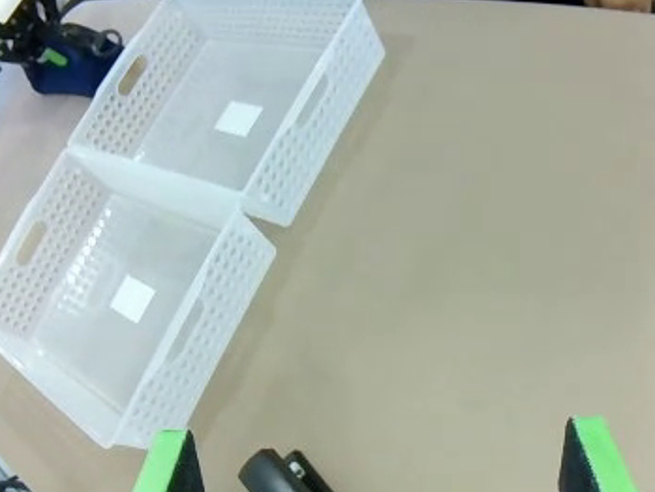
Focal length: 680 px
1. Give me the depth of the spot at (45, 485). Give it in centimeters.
59.6 centimeters
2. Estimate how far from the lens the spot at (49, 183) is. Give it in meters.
0.680 meters
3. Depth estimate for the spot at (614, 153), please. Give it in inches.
17.9 inches
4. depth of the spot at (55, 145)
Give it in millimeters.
856 millimeters
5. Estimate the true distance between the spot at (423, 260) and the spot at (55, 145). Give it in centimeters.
58.1 centimeters
